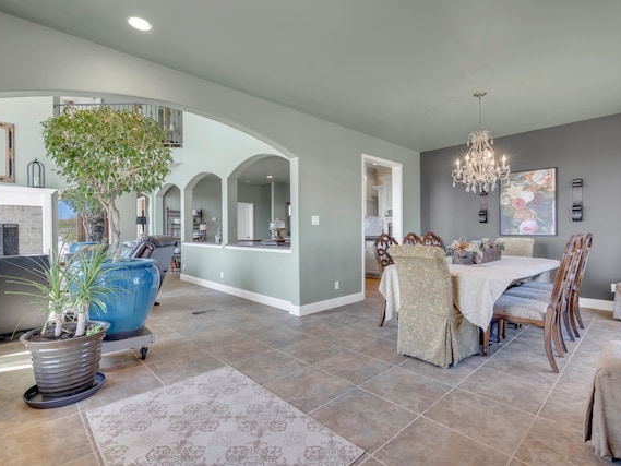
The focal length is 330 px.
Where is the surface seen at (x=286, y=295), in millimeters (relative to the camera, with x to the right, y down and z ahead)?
(-334, 880, 4633)

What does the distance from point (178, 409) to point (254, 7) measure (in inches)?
108

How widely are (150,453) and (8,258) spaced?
9.87 feet

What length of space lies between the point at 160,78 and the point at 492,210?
17.0ft

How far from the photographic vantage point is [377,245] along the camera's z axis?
12.6 feet

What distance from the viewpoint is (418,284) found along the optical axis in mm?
2749

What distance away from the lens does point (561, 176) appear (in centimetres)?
474

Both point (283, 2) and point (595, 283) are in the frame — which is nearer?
point (283, 2)

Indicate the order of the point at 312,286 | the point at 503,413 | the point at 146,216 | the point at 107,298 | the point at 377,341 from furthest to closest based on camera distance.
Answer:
the point at 146,216, the point at 312,286, the point at 377,341, the point at 107,298, the point at 503,413

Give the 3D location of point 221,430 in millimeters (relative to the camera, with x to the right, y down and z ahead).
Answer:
(-510, 1130, 1883)

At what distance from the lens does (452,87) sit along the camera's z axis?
3.49 meters

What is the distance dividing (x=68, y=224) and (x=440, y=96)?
9.60 meters

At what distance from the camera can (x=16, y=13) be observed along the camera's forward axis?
7.89ft

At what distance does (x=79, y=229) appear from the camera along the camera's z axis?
9.29 meters

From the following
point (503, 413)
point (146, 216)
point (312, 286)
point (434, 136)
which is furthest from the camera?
point (146, 216)

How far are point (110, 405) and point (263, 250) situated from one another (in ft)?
9.86

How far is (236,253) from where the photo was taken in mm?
5669

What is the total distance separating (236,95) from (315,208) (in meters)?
1.72

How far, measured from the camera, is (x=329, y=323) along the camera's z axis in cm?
396

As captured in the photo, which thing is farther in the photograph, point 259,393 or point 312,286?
point 312,286

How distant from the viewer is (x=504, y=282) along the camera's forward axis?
2603 mm

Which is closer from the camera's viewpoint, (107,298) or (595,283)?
(107,298)

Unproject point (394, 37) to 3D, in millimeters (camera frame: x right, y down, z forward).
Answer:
(679, -1572, 2606)
